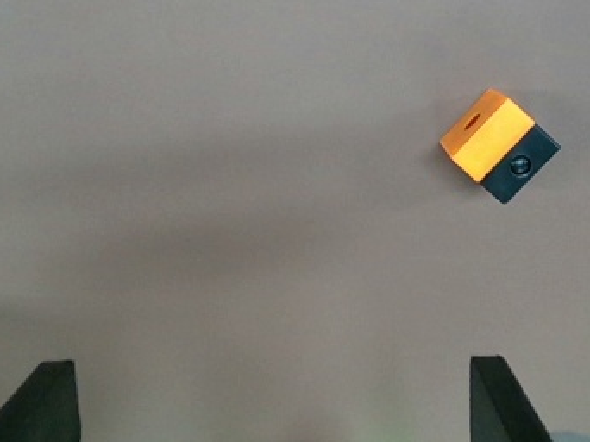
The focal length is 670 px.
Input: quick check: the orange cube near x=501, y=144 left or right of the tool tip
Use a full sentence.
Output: Relative to my fingers, the orange cube near x=501, y=144 is on my right.
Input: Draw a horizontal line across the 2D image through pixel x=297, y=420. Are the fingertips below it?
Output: No.
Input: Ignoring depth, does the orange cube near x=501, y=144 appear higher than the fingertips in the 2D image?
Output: Yes.
